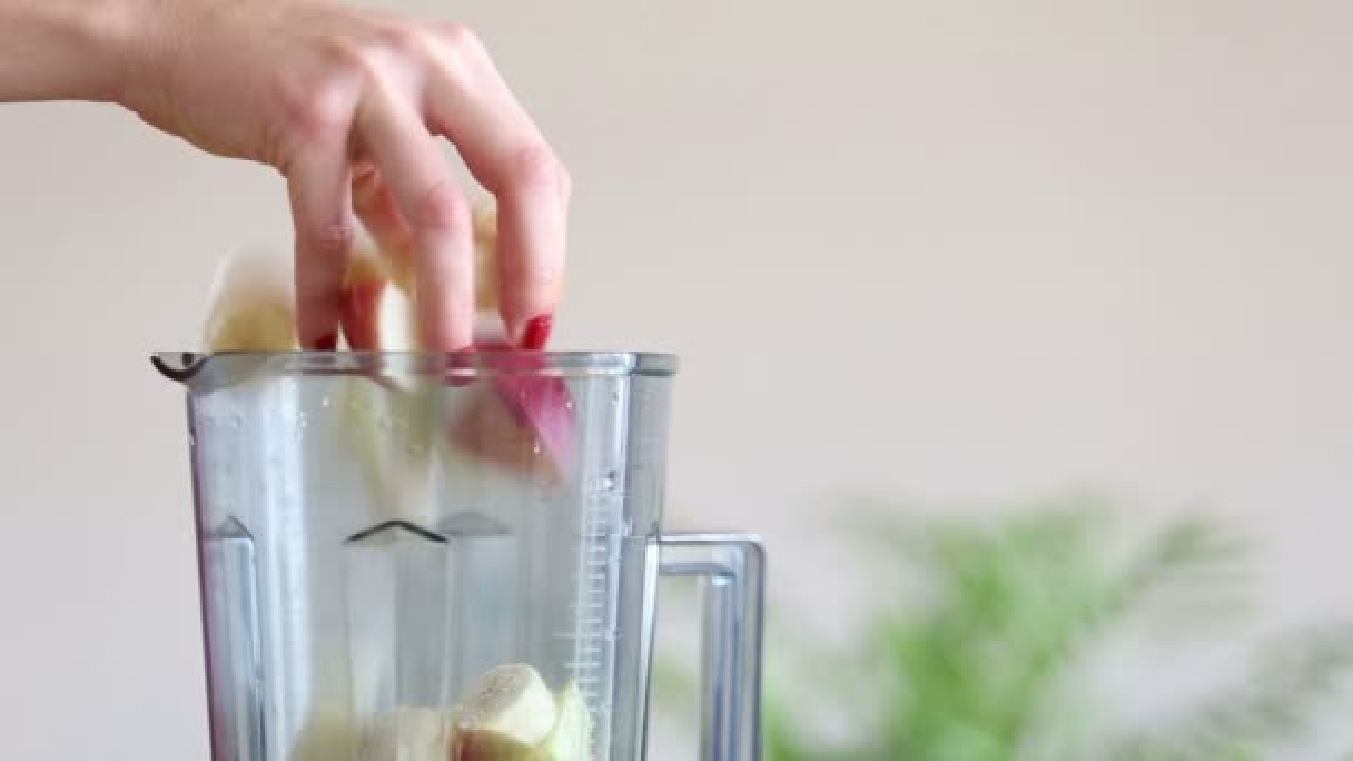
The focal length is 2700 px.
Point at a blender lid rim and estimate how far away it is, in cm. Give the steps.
Location: (406, 363)
Edge pixels: (152, 363), (677, 363)
Apparent span = 677 − 152 = 525 px
Physical span ≈ 15.5 cm
Depth = focal length × physical span / apparent span = 2700 × 15.5 / 525 = 79.7 cm
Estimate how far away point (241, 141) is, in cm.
81.6
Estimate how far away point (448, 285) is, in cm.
79.7
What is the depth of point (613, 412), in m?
0.82
